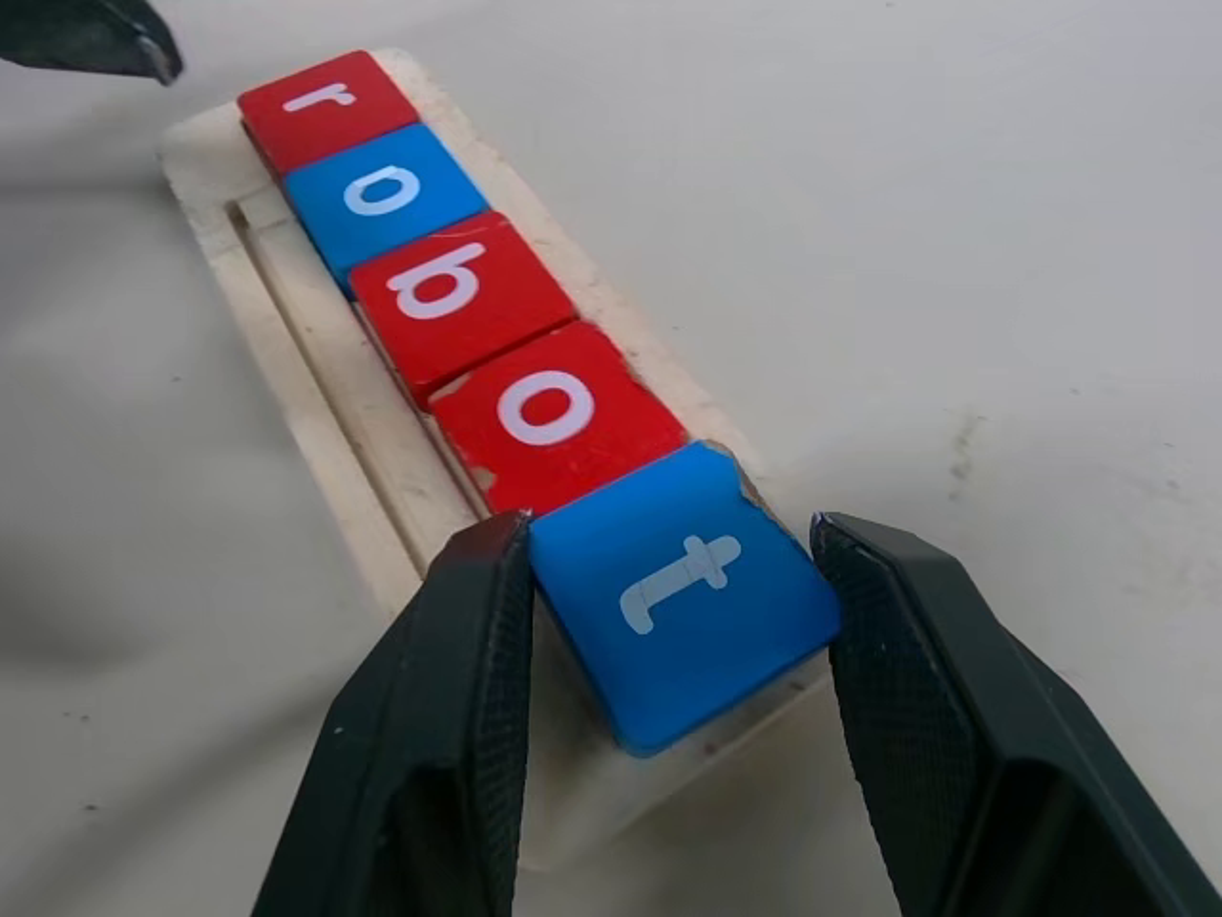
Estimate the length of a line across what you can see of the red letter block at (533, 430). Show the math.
Actual span ≈ 3.0 cm
Edge pixels: (464, 465), (635, 379)
Span in the image = sqrt((635 - 464)^2 + (465 - 379)^2) = 191 px
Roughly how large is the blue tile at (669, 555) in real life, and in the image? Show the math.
Actual span ≈ 3.4 cm
Edge pixels: (629, 476), (742, 699)
Span in the image = sqrt((742 - 629)^2 + (699 - 476)^2) = 250 px
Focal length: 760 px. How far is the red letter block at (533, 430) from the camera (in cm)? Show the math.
Depth = focal length * actual span / span in the image = 760 * 3.0 / 191 = 11.9 cm
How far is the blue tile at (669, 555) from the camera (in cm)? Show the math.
Depth = focal length * actual span / span in the image = 760 * 3.4 / 250 = 10.3 cm
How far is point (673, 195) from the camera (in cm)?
15.6
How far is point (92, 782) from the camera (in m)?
0.102
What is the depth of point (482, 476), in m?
0.113
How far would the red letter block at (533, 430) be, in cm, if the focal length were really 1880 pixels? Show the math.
Depth = focal length * actual span / span in the image = 1880 * 3.0 / 191 = 29.5 cm
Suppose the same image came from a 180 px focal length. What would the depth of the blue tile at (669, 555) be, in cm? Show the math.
Depth = focal length * actual span / span in the image = 180 * 3.4 / 250 = 2.4 cm
